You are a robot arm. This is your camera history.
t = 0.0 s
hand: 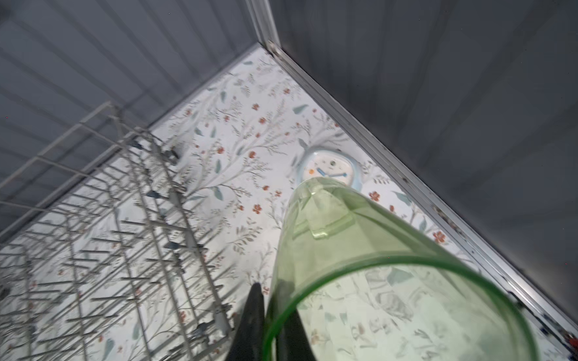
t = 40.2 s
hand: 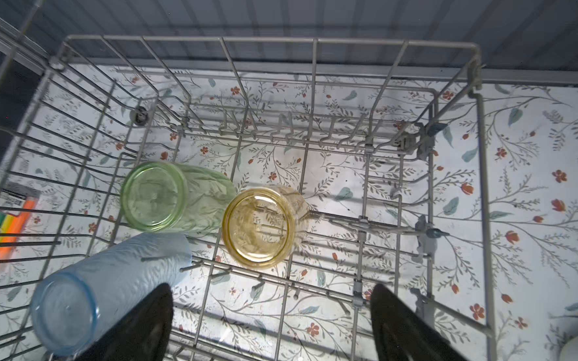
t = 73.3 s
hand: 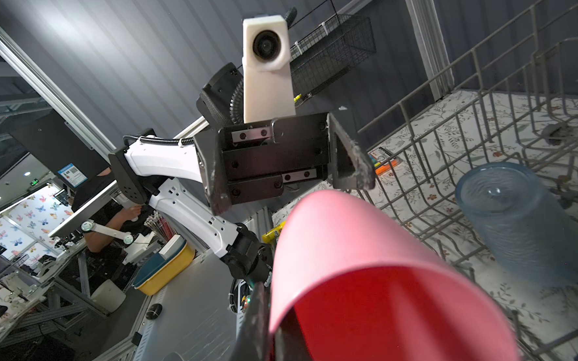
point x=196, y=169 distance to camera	35.3 cm
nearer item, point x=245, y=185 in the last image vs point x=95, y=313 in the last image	point x=245, y=185 in the last image
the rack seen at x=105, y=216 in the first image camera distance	46.0 cm
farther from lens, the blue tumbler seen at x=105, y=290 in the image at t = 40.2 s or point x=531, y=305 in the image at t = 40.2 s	point x=531, y=305 in the image at t = 40.2 s
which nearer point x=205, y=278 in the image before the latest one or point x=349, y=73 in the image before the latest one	point x=205, y=278 in the image before the latest one
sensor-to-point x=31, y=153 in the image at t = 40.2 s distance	42.9 cm
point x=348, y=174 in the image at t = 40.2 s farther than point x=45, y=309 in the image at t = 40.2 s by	18.6 cm
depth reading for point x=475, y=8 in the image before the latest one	31.4 cm
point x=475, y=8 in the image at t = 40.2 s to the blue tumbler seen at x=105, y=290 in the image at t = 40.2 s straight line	53.9 cm
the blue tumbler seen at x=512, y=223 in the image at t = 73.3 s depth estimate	23.1 cm
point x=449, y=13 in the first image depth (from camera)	19.0 cm
